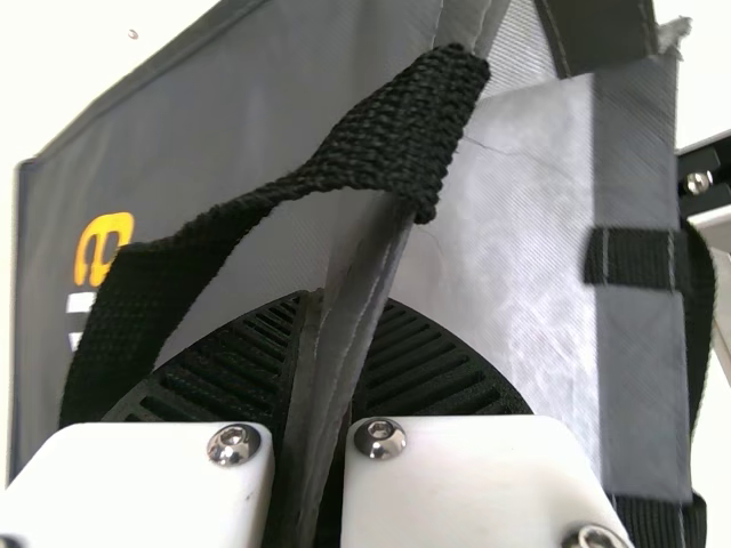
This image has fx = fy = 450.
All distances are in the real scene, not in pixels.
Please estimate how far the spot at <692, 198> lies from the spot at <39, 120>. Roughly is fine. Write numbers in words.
fifty-nine centimetres
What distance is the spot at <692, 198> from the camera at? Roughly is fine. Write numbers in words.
twenty-six centimetres
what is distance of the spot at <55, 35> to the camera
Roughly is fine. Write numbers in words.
fifty-one centimetres
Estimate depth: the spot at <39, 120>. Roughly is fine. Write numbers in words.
forty-seven centimetres
